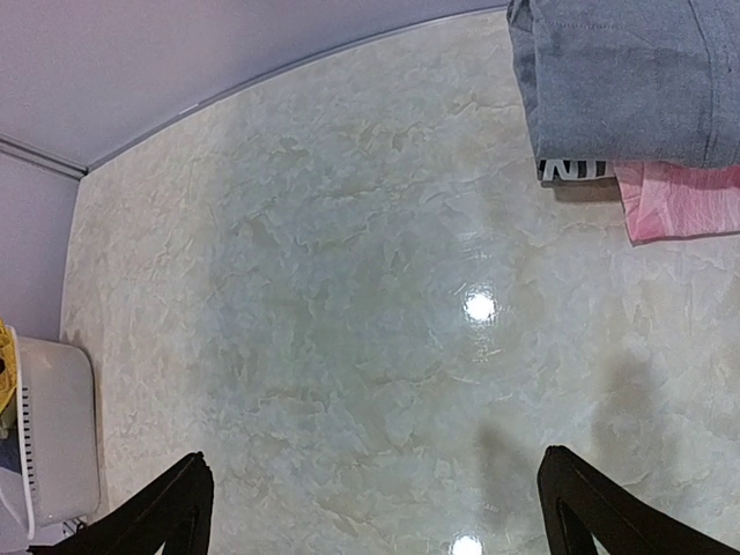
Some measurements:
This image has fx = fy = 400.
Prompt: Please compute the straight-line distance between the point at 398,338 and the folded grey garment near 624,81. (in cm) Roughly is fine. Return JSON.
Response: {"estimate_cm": 26}

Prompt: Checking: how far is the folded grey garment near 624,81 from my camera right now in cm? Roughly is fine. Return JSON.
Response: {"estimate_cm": 19}

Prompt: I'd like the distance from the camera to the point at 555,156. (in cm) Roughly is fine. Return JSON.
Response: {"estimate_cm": 22}

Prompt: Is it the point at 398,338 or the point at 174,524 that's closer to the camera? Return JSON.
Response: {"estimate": "point at 174,524"}

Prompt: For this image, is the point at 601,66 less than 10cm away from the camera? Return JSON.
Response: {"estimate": false}

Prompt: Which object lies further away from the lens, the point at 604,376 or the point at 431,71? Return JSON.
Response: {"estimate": "point at 431,71"}

